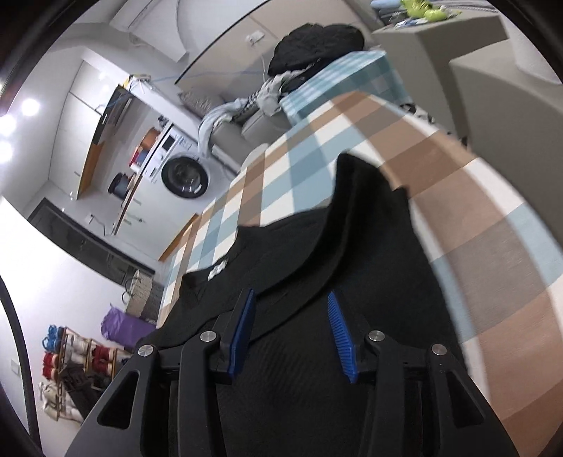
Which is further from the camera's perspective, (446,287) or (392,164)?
(392,164)

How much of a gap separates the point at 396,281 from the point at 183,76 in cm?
276.8

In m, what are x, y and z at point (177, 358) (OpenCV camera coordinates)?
(-0.044, 0.045, 0.067)

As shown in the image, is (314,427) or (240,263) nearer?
(314,427)

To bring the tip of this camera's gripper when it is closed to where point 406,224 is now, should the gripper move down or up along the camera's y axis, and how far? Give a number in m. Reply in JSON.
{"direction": "up", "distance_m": 0.052}

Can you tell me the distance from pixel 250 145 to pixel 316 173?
1.559m

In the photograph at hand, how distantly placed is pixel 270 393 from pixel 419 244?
0.177 m

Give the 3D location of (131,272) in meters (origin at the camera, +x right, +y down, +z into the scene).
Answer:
(-2.450, 0.456, 2.663)

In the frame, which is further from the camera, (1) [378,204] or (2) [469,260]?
(1) [378,204]

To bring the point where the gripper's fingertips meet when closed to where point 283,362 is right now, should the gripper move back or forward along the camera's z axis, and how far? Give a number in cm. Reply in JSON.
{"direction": "forward", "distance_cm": 4.0}

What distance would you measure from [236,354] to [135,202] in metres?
2.857

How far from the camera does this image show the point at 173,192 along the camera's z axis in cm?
199.3

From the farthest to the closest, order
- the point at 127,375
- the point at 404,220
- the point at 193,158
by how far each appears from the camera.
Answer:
the point at 193,158
the point at 404,220
the point at 127,375

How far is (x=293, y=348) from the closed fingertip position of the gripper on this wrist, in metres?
0.071

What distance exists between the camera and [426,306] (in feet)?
0.414

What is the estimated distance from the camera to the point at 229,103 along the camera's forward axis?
1.585 metres

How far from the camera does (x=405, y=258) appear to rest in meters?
0.156

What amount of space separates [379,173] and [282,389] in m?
0.229

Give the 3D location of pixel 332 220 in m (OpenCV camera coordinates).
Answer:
(0.040, -0.021, 0.205)

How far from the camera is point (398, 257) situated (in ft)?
0.528

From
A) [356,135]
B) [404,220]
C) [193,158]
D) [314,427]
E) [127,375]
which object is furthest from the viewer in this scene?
[193,158]

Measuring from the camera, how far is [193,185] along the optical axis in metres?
2.058

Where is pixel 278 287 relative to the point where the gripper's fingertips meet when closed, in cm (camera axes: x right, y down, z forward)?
(-1.4, 1.1, 9.5)

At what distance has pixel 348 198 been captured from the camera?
0.664 feet

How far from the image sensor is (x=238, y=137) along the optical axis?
1.615m

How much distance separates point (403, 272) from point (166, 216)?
272.0 cm

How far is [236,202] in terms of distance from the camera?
1.614 feet
